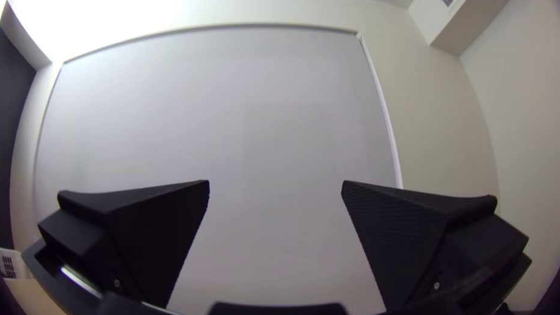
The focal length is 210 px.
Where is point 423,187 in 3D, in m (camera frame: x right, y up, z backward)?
(0.601, -0.144, -0.723)

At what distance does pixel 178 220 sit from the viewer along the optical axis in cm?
7.4

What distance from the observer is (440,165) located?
75.4 cm

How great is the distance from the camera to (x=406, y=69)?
0.862 meters

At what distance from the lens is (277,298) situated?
598 mm

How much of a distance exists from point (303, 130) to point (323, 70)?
0.295 m

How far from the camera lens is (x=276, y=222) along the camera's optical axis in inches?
26.15

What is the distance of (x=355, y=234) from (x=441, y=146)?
1.993 feet

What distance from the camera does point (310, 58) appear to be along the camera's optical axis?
0.816 m

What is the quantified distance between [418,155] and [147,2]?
1731 mm

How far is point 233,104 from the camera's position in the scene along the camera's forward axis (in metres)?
0.740

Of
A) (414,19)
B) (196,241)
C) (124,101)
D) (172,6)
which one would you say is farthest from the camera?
(414,19)

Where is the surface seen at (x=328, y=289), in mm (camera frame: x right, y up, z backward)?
(167, -474, -613)

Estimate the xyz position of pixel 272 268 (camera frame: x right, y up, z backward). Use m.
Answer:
(-0.025, -0.375, -0.625)

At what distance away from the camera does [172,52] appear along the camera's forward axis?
2.519 ft

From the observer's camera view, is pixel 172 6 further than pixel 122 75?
Yes

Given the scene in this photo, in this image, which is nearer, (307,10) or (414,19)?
(307,10)

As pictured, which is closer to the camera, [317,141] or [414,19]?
[317,141]

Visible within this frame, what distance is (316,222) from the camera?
67.3cm

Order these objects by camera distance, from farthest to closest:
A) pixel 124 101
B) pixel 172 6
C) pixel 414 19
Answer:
pixel 414 19 → pixel 172 6 → pixel 124 101

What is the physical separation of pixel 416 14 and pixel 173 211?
5.585ft

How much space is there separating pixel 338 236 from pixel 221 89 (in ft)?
2.267

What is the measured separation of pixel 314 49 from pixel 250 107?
0.411 meters
